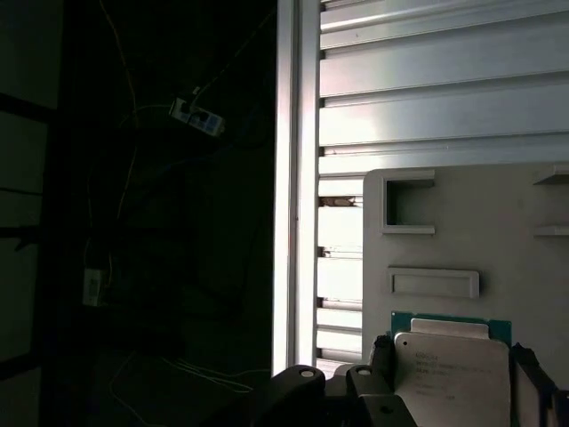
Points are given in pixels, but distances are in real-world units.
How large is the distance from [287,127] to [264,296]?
0.934m

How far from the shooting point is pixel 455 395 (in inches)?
4.71

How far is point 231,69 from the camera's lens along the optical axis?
1.158 meters

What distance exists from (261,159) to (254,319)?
52.1 centimetres

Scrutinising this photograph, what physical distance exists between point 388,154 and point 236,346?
1075 mm

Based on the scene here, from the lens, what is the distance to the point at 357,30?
24.1cm

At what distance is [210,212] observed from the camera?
46.85 inches

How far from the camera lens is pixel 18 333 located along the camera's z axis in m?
1.350

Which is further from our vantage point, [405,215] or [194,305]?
[194,305]

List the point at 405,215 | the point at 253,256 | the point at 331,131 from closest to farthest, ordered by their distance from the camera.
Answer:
the point at 405,215 → the point at 331,131 → the point at 253,256

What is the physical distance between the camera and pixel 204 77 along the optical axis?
1193mm

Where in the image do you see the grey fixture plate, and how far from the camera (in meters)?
(462, 213), 0.178 meters

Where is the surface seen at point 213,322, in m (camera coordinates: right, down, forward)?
(-0.235, 0.348, 1.200)

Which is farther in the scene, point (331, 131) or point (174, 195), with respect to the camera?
point (174, 195)

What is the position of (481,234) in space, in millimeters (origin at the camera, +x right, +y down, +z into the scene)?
(99, 7, 174)

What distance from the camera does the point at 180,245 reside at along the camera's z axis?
122.8 cm

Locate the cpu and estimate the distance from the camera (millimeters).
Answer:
[449,370], 122 millimeters

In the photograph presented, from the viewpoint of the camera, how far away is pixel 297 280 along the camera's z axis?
27.4 cm

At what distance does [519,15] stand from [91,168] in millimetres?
1445
